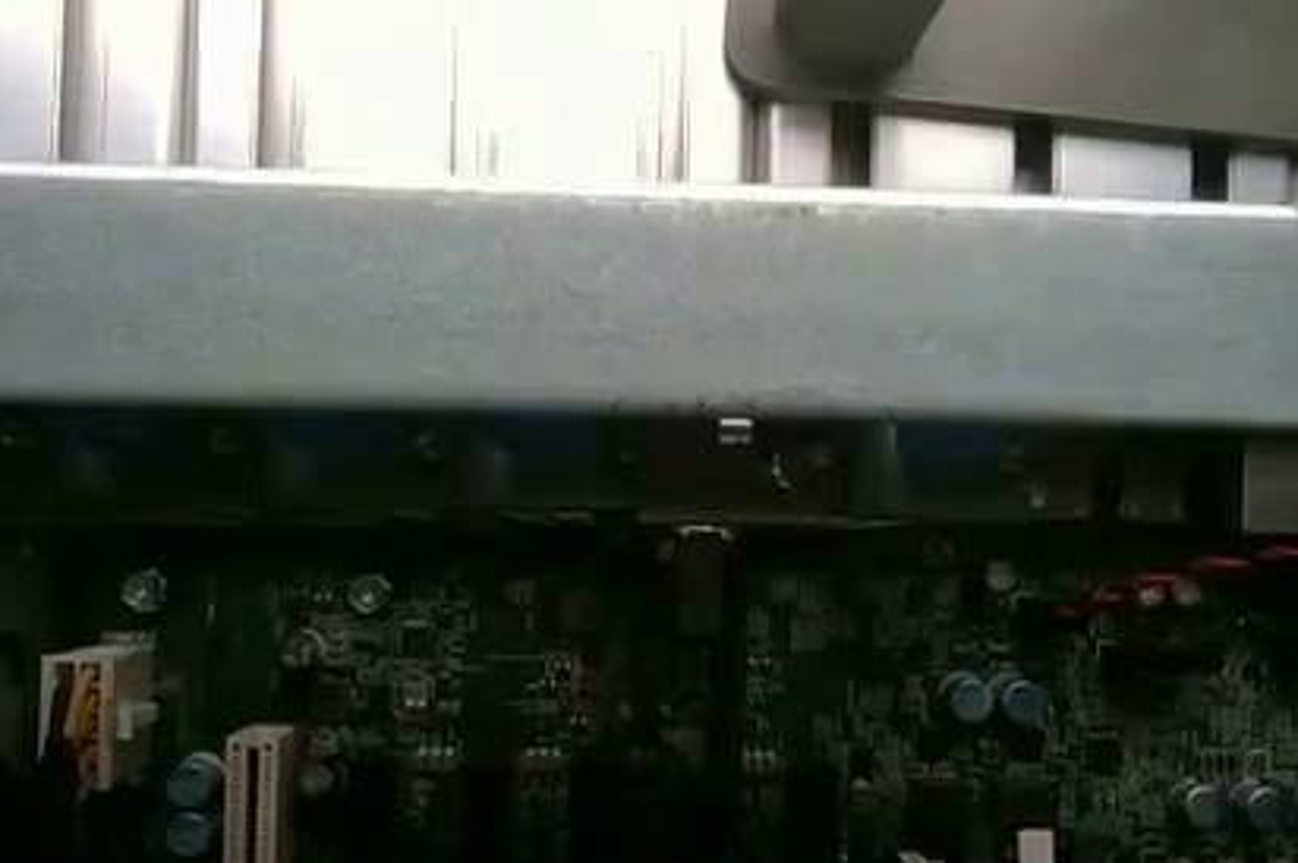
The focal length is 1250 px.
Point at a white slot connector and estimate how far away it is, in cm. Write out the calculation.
Location: (105, 716)
Opposite edges: (97, 647), (97, 788)
Apparent size = 788 - 647 = 141 px
Physical size ~ 2.4 cm
Depth = focal length * physical size / apparent size = 1250 * 2.4 / 141 = 21.3 cm
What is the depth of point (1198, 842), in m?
0.24
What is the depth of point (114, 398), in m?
0.09
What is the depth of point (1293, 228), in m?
0.09
